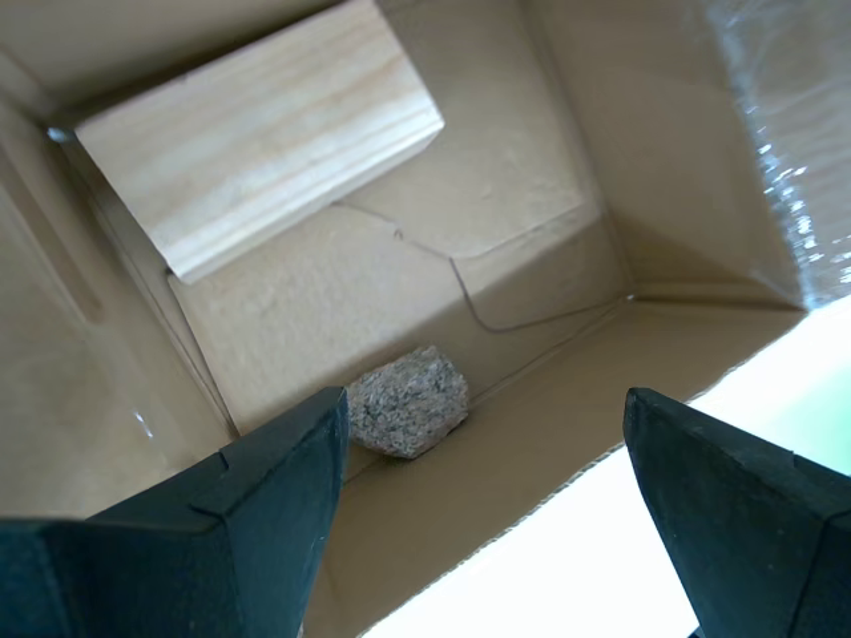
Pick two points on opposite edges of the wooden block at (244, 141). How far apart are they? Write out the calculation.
Physical span ~ 12.3 cm
Endpoints: (128, 208), (403, 51)
Span in pixels = sqrt((403 - 128)**2 + (208 - 51)**2) = 317 px
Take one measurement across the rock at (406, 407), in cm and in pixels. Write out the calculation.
Physical span ~ 4.3 cm
Endpoints: (386, 366), (427, 448)
Span in pixels = sqrt((427 - 386)**2 + (448 - 366)**2) = 92 px
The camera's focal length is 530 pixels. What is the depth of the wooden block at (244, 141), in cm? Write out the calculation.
Depth = focal length * physical span / span in pixels = 530 * 12.3 / 317 = 20.6 cm
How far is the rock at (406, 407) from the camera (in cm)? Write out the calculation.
Depth = focal length * physical span / span in pixels = 530 * 4.3 / 92 = 24.8 cm
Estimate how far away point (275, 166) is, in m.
0.199
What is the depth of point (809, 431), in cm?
37.6
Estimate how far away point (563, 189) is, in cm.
28.4
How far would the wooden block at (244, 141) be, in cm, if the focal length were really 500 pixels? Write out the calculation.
Depth = focal length * physical span / span in pixels = 500 * 12.3 / 317 = 19.4 cm
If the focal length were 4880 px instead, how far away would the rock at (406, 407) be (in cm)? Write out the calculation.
Depth = focal length * physical span / span in pixels = 4880 * 4.3 / 92 = 228.1 cm
